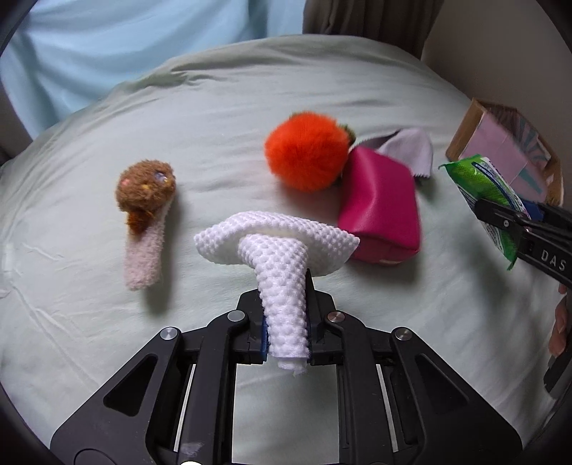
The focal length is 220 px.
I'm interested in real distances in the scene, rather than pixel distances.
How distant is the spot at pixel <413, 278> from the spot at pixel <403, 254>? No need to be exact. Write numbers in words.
thirty-nine millimetres
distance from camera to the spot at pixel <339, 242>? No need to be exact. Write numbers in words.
one hundred eleven millimetres
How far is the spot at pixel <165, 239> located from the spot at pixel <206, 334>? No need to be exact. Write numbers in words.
one hundred thirty-seven millimetres
